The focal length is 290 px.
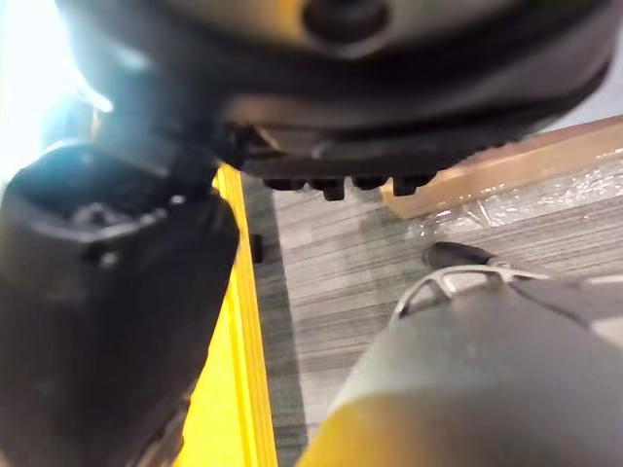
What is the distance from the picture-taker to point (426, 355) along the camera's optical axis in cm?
13.8

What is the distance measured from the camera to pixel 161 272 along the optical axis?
4.5 cm

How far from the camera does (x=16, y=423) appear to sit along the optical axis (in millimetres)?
36

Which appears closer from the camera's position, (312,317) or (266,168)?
(266,168)

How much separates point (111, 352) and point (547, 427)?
0.313 feet

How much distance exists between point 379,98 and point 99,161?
0.135ft

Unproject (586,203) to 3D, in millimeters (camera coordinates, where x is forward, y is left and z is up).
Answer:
(510, -464, 63)

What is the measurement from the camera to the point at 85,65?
0.04 m

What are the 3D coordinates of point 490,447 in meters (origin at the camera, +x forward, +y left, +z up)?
(0.072, -0.042, -0.051)

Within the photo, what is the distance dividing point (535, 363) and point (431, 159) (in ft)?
0.27

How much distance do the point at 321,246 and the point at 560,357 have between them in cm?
59.1

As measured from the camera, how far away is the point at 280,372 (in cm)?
70.4

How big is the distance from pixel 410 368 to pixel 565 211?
561mm

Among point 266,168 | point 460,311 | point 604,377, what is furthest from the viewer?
point 460,311

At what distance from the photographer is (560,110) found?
0.08 metres

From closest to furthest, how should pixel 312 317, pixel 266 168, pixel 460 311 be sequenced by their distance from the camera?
pixel 266 168, pixel 460 311, pixel 312 317

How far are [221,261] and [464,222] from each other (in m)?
0.60

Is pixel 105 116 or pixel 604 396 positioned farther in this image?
pixel 604 396

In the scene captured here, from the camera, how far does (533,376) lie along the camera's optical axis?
93mm

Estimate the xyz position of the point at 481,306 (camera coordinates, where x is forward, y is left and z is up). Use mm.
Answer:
(126, -69, -28)

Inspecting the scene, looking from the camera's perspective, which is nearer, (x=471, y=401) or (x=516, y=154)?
(x=471, y=401)

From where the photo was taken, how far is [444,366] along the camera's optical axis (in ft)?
0.38

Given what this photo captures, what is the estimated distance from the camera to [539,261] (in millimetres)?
530
